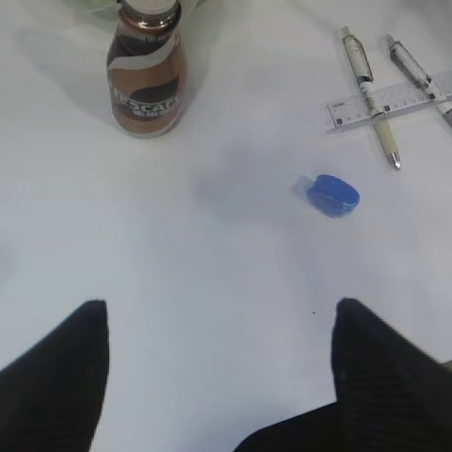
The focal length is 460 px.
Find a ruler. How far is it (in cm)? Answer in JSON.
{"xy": [401, 99], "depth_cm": 44.1}
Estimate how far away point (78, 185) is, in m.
0.38
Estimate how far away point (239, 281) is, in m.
0.38
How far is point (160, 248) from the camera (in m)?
0.38
